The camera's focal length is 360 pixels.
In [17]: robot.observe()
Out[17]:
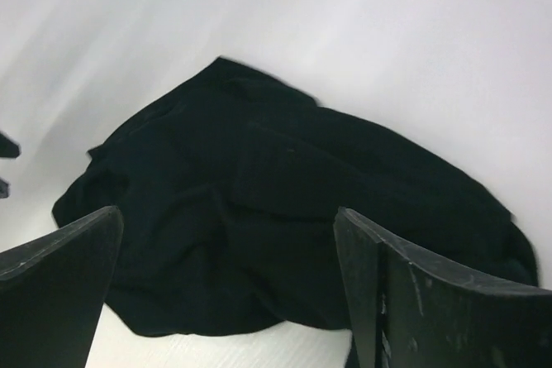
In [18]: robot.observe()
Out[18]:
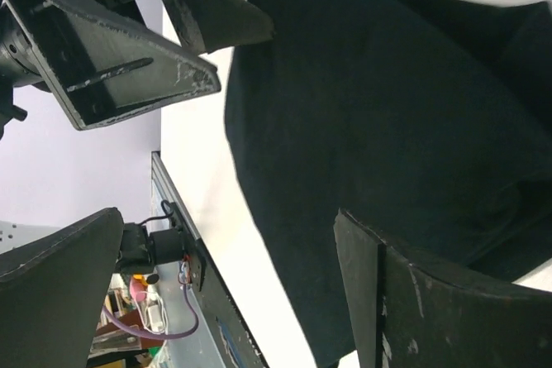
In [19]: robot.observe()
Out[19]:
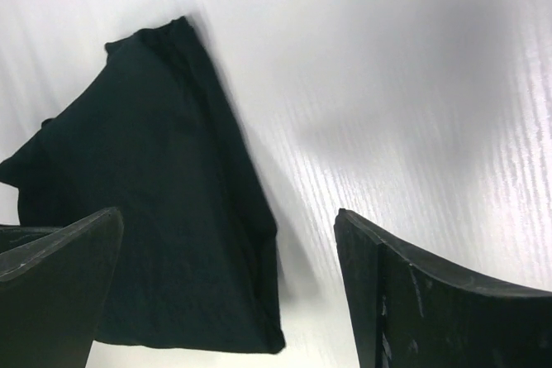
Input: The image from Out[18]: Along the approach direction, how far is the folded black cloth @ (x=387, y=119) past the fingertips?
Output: ~7.9 centimeters
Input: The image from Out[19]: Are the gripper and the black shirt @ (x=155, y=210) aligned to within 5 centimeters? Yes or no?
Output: No
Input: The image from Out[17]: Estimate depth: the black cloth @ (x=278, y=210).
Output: ~25.1 centimeters
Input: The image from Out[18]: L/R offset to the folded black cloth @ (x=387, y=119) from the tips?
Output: Right by 9.5 centimeters
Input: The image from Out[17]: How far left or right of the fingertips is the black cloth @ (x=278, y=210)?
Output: Right by 3.5 centimeters
